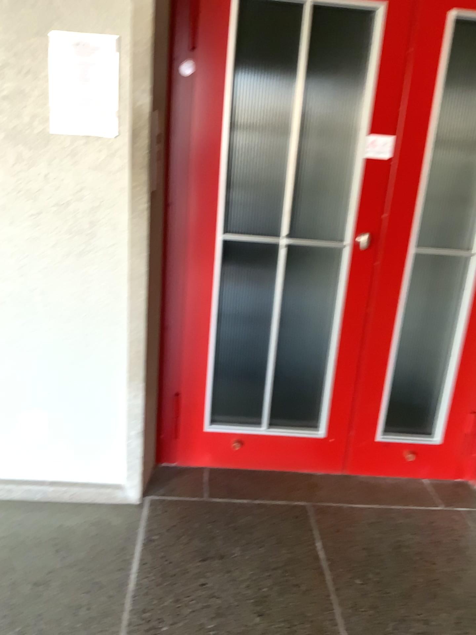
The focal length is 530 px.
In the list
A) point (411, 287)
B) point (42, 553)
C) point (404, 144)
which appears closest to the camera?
point (42, 553)

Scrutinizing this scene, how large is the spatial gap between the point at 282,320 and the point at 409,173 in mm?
770

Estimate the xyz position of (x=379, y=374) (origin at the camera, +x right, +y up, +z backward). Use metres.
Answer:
(0.62, -0.26, -2.34)

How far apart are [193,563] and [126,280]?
3.38 feet

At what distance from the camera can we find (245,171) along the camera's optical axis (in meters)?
2.13

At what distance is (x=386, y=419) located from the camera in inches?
96.6

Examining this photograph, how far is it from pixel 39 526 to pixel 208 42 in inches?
74.3

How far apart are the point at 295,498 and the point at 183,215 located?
50.4 inches

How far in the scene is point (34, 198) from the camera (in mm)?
1834

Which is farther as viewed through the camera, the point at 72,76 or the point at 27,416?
the point at 27,416

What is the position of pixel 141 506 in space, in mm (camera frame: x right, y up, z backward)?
(-394, -767, -2145)

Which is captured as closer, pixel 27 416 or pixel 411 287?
pixel 27 416

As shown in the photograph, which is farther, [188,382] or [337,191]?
[188,382]

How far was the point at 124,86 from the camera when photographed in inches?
68.3

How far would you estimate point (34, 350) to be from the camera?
2.00 m

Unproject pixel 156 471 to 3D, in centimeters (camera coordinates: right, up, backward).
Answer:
(-37, -69, -235)

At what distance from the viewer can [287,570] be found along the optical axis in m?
1.88

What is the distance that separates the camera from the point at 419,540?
2.09 metres

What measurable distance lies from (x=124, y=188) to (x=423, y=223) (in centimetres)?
122

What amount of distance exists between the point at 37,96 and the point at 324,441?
71.1 inches

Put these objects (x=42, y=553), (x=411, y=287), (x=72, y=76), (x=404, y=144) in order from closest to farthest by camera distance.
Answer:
(x=72, y=76), (x=42, y=553), (x=404, y=144), (x=411, y=287)

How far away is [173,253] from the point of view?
216cm

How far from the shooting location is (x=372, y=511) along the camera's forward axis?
224 cm
